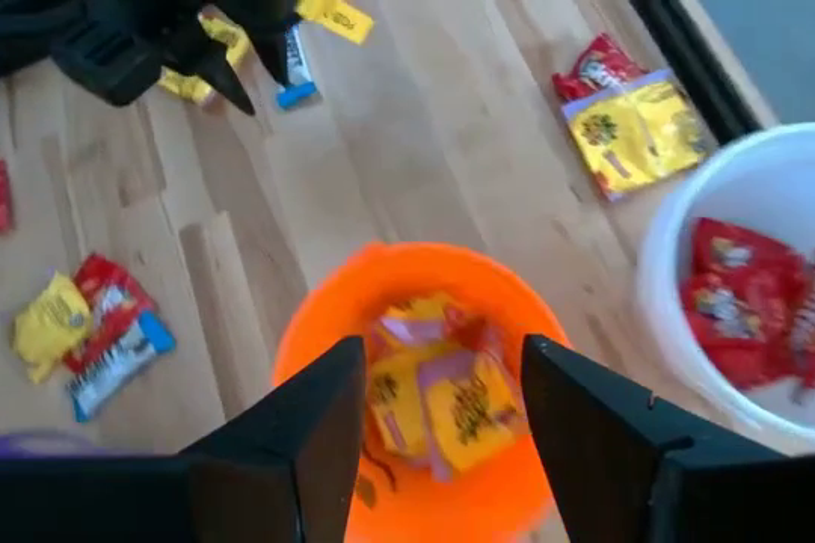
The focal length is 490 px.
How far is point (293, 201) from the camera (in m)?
0.39
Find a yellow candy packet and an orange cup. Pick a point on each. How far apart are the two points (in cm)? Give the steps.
Yellow candy packet: at (52, 325), depth ≈ 36.1 cm
Orange cup: at (491, 504), depth ≈ 24.1 cm
Gap across the image ≈ 31.4 cm
Depth gap = 36.1 - 24.1 = 12.0 cm
Total distance = sqrt(gap across the image^2 + depth gap^2) = sqrt(31.4^2 + 12.0^2) = 33.6 cm
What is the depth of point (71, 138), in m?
0.43
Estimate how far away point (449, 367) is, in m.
0.32
